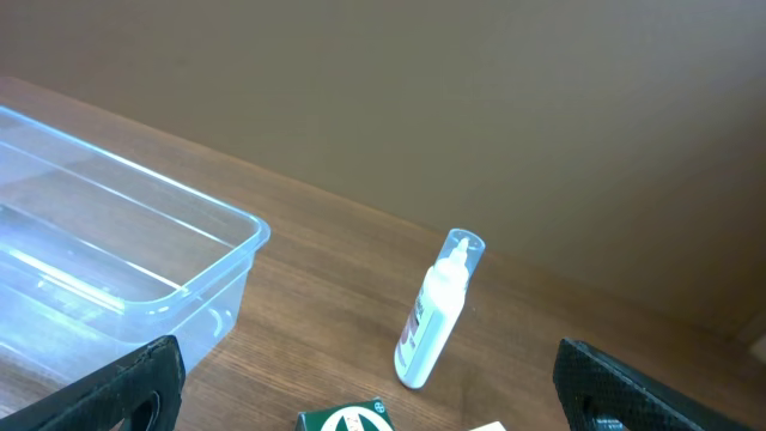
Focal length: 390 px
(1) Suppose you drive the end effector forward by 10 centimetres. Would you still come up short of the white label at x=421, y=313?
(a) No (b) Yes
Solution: b
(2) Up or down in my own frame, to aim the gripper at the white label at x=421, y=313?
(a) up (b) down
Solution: b
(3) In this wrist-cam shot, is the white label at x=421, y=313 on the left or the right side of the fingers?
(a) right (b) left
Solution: a
